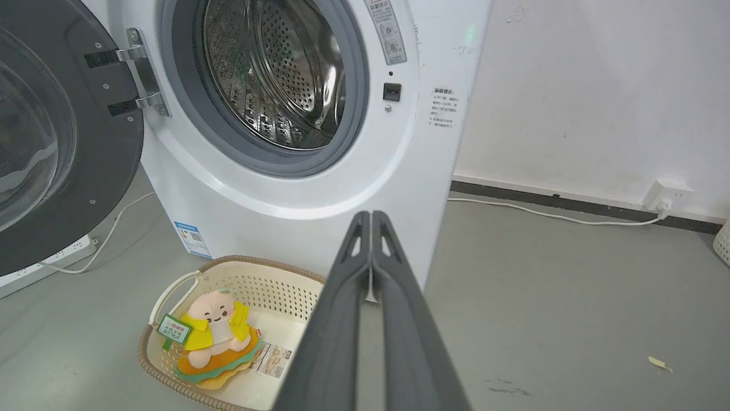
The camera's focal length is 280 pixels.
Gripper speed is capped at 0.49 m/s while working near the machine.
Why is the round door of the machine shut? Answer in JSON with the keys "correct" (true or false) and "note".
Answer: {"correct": false, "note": "The round door isn't shut; it is swung open to the left."}
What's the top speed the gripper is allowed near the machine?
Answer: The gripper may move at up to 0.49 m/s.
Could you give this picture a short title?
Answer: Laundry basket by an open washer
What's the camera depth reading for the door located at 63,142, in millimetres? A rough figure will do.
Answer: It's roughly 392 millimeters from the lens.
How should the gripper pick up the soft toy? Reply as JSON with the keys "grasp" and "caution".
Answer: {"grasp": "pinch the soft body gently from above", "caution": "avoid pulling on the attached tag"}
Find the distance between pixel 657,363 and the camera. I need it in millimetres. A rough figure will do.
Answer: It's roughly 535 millimeters from the lens.
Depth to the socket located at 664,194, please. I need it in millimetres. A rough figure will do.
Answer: The socket located at 664,194 sits about 786 millimeters away.
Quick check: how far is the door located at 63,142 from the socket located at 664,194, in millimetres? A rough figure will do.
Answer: My estimate is 1400 millimeters.
